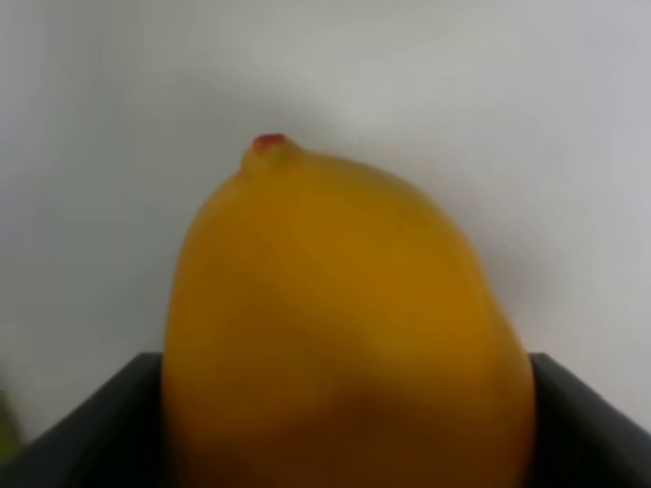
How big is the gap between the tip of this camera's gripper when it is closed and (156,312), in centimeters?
8.9

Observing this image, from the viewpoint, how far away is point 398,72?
156mm

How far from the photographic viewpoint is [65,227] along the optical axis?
0.18 metres

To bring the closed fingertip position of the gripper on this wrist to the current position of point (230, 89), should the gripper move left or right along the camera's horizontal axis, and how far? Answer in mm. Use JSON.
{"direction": "left", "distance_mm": 30}

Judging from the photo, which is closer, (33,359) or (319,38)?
(319,38)

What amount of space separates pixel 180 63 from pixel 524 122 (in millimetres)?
91

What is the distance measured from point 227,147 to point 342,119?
33mm

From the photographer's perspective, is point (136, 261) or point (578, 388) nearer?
point (578, 388)

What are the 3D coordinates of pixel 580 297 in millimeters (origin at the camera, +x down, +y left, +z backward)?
(13, -69, -166)

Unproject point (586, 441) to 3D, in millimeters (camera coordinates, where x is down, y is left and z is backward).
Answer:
(32, -43, -102)

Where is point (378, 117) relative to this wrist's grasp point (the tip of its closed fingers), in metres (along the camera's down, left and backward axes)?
(-0.065, -0.010, -0.041)

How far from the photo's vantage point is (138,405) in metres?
0.10

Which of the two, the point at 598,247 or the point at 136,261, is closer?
the point at 598,247

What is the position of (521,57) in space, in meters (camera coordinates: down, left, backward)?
(-0.046, -0.048, -0.151)

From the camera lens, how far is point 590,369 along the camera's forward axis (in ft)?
0.56

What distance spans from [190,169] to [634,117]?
0.12 metres

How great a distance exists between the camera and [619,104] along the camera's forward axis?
15.0 cm

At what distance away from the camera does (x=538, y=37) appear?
0.487ft

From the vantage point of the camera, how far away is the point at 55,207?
0.602ft

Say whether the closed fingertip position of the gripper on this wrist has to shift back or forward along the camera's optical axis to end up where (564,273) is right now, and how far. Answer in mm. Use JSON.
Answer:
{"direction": "forward", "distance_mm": 45}

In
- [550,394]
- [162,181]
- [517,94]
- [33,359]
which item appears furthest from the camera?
[33,359]

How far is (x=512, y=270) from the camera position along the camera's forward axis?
167 mm

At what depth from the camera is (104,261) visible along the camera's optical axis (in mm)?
186

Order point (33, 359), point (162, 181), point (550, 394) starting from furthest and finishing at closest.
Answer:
point (33, 359), point (162, 181), point (550, 394)

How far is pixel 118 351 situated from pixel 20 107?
0.08 m

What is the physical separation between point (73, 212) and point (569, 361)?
0.487ft

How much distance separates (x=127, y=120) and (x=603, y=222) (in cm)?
13.1
